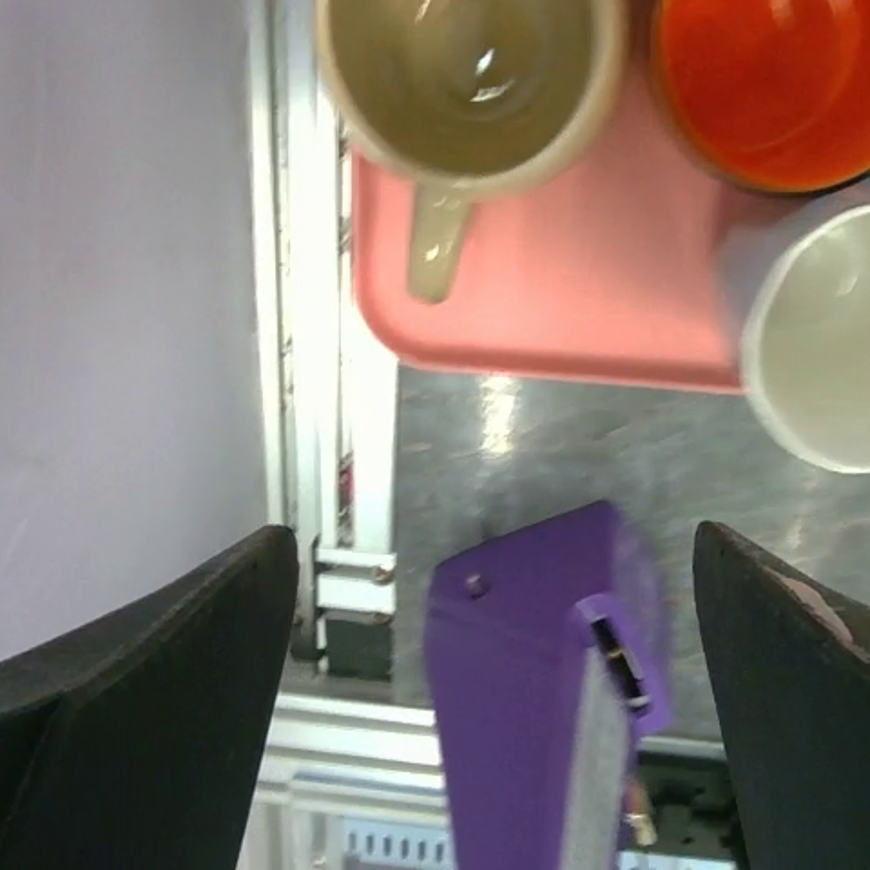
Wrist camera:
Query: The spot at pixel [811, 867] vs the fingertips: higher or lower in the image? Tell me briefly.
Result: The spot at pixel [811, 867] is lower in the image.
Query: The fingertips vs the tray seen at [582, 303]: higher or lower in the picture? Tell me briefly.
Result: The fingertips are lower in the picture.
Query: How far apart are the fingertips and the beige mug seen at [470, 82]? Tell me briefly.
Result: About 224 mm straight-line.
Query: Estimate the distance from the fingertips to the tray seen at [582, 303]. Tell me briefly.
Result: 209 mm.
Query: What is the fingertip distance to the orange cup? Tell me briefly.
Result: 244 mm from the fingertips.
